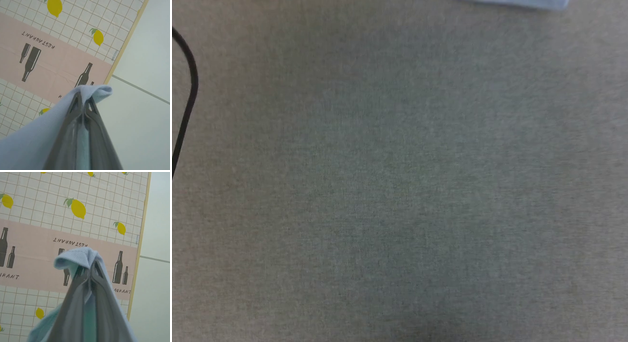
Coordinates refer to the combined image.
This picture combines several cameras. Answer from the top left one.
| range to the point at [91, 37] (cm) | 58.4 |
| point-to-point distance the point at [128, 121]–the point at [156, 88] (cm) | 28.1 |
| the point at [155, 40] → the point at [91, 37] length (cm) | 41.9 |
| line length the point at [124, 129] to the point at [98, 76] (cm) | 43.9 |
| the point at [12, 96] or the point at [156, 88] nearer camera | point at [12, 96] |
| farther of the point at [128, 121] and the point at [98, 76] | point at [128, 121] |
| the point at [155, 40] distance from viewpoint (cm) | 72.3 |
| the point at [124, 129] observed depth (cm) | 79.4 |
